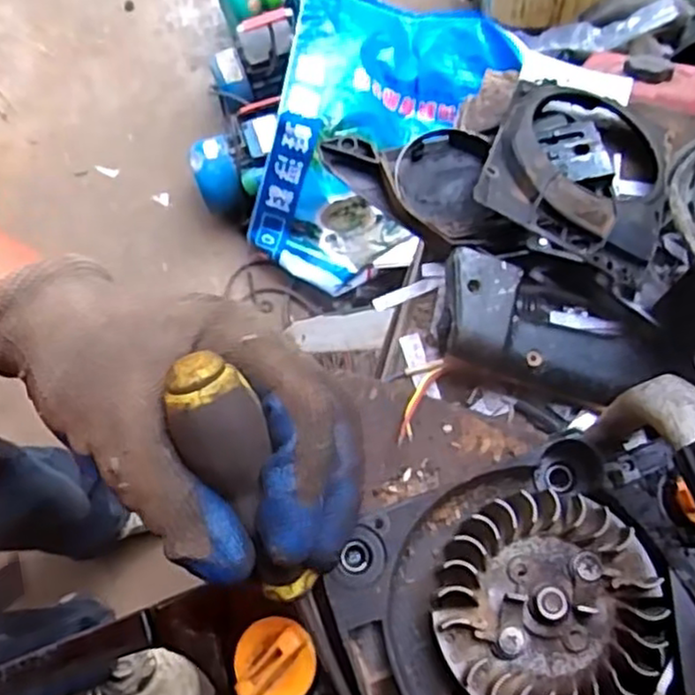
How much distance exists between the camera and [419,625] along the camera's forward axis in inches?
12.78

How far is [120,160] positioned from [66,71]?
0.780 ft

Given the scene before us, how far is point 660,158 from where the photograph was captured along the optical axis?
489 mm

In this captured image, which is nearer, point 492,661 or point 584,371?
point 492,661

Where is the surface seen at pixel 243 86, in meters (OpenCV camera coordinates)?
(-0.200, -0.501, 1.352)

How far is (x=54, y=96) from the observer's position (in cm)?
148.7

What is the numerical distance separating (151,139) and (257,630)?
132.7cm

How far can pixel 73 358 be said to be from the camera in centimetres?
24.0

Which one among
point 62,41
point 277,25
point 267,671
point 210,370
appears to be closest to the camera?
point 210,370

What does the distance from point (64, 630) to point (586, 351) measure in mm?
850

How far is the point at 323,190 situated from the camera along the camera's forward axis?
1239mm

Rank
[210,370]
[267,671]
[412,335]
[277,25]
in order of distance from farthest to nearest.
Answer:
[277,25]
[412,335]
[267,671]
[210,370]

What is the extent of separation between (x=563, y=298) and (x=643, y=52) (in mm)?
848

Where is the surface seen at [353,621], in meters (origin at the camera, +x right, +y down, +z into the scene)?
(0.003, 0.118, 0.307)

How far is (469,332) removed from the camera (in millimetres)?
428

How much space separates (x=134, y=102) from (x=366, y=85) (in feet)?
1.787

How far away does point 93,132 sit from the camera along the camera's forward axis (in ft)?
4.828

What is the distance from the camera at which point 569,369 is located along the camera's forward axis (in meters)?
0.433

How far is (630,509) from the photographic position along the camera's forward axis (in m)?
0.315

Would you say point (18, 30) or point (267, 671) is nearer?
point (267, 671)

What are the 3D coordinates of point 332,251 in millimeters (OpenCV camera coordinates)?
(-27, -173, 1273)

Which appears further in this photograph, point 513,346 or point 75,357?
point 513,346

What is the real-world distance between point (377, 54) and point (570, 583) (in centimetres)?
109.7
